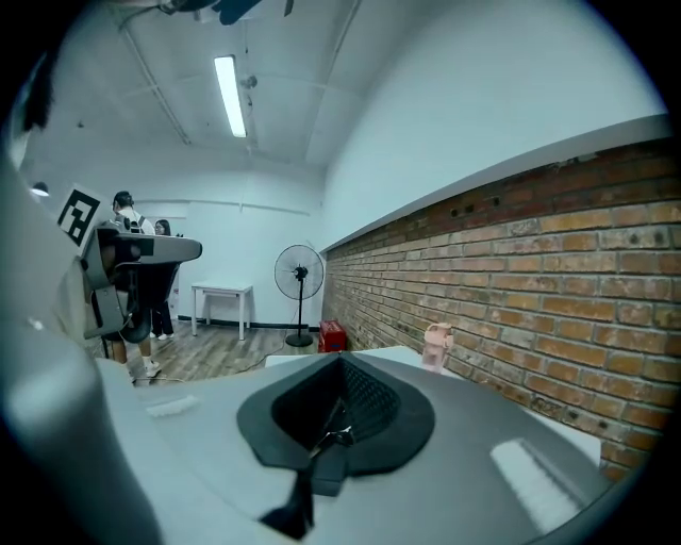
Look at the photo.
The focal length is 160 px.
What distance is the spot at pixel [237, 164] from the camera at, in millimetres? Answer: About 2517 millimetres.
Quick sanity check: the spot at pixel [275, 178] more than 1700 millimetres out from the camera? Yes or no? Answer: Yes.
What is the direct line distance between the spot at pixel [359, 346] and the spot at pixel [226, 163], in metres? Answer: About 3.918 metres.
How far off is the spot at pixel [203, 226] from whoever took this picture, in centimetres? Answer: About 241.8 centimetres.
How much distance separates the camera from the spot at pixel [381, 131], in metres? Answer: About 1.012 metres.
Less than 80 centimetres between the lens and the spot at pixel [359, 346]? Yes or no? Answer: No.
